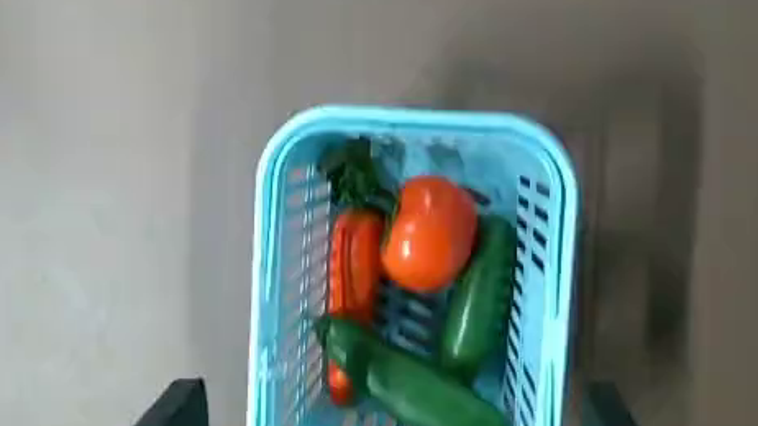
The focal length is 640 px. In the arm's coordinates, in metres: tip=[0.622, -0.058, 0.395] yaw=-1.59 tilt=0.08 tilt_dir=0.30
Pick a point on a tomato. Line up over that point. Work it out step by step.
Tomato: at (427, 235)
Where the gripper would land: (434, 223)
Gap right in the picture: about -0.006 m
Gap up in the picture: about -0.008 m
Picture right, in the arm's axes = (cos(yaw), sin(yaw)) = (cos(-1.59), sin(-1.59)) = (-0.019, -1.000)
Picture up, in the arm's axes = (-sin(yaw), cos(yaw)) = (1.000, -0.019)
Move = gap right * picture right + gap up * picture up = -0.006 * (-0.019, -1.000) + (-0.008) * (1.000, -0.019) = (-0.008, 0.006) m
New position = tip + move = (0.622, -0.058) + (-0.008, 0.006) = (0.614, -0.052) m
Distance to move = sqrt((-0.008)^2 + 0.006^2) = 0.010 m
Already lined up (within 0.02 m)? 0.010 < 0.02, so yes
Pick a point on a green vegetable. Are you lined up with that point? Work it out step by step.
Green vegetable: at (435, 397)
Where the gripper would land: (434, 223)
Gap right in the picture: about 0.000 m
Gap up in the picture: about -0.131 m
Picture right, in the arm's axes = (cos(yaw), sin(yaw)) = (cos(-1.59), sin(-1.59)) = (-0.019, -1.000)
Picture up, in the arm's axes = (-sin(yaw), cos(yaw)) = (1.000, -0.019)
Move = gap right * picture right + gap up * picture up = 0.000 * (-0.019, -1.000) + (-0.131) * (1.000, -0.019) = (-0.131, 0.002) m
New position = tip + move = (0.622, -0.058) + (-0.131, 0.002) = (0.491, -0.056) m
Distance to move = sqrt((-0.131)^2 + 0.002^2) = 0.131 m
Lined up (within 0.02 m)? 0.131 >= 0.02, so no
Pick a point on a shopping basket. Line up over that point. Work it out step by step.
Shopping basket: at (289, 425)
Where the gripper would land: (434, 223)
Gap right in the picture: about -0.103 m
Gap up in the picture: about -0.141 m
Picture right, in the arm's axes = (cos(yaw), sin(yaw)) = (cos(-1.59), sin(-1.59)) = (-0.019, -1.000)
Picture up, in the arm's axes = (-sin(yaw), cos(yaw)) = (1.000, -0.019)
Move = gap right * picture right + gap up * picture up = -0.103 * (-0.019, -1.000) + (-0.141) * (1.000, -0.019) = (-0.139, 0.106) m
New position = tip + move = (0.622, -0.058) + (-0.139, 0.106) = (0.483, 0.048) m
Distance to move = sqrt((-0.139)^2 + 0.106^2) = 0.175 m
Already lined up (within 0.02 m)? 0.175 >= 0.02, so no
